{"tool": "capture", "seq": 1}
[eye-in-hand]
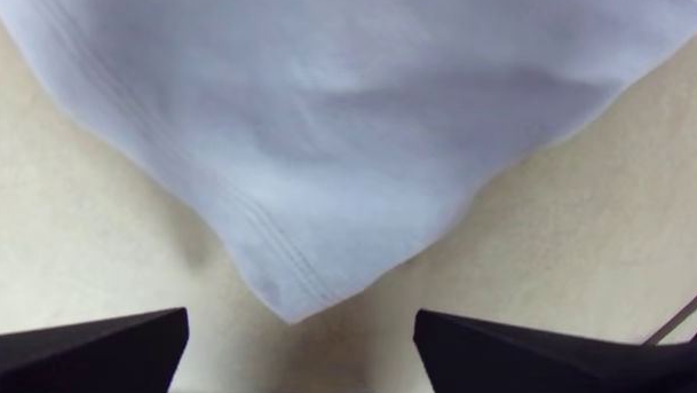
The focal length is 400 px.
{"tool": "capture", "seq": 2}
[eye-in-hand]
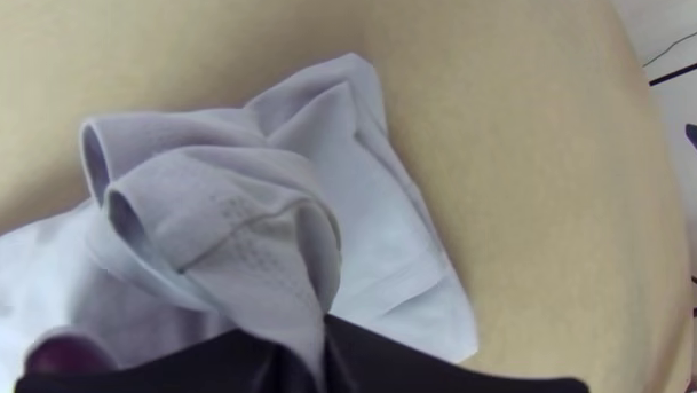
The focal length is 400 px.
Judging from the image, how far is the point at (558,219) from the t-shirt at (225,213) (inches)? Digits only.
13.4
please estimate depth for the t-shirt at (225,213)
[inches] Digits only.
3.7
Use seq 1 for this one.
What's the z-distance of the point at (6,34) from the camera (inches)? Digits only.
2.8
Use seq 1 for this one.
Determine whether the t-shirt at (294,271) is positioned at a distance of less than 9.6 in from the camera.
yes
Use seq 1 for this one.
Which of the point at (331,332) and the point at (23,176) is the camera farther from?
point at (331,332)
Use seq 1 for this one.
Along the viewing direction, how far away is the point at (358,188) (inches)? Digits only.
4.4
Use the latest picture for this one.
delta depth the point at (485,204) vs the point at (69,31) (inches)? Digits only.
4.0
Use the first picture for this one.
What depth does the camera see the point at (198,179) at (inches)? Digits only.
4.1
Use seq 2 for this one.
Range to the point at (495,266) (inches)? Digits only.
11.9
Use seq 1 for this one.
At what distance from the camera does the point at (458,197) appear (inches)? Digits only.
4.7
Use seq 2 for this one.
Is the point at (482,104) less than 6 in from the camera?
no
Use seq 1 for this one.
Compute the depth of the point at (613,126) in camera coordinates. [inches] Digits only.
4.5
